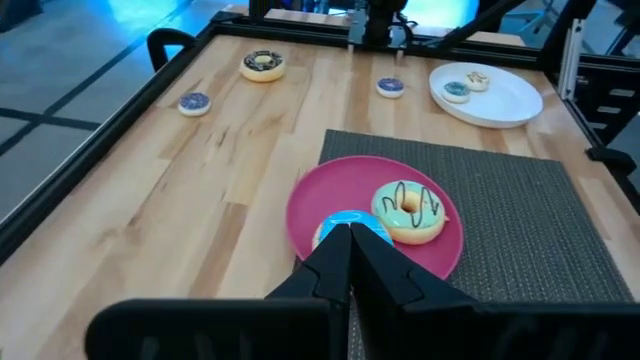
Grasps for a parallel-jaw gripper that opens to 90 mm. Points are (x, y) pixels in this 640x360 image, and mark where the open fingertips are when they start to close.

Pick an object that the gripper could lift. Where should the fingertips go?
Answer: [[238, 74], [286, 75]]

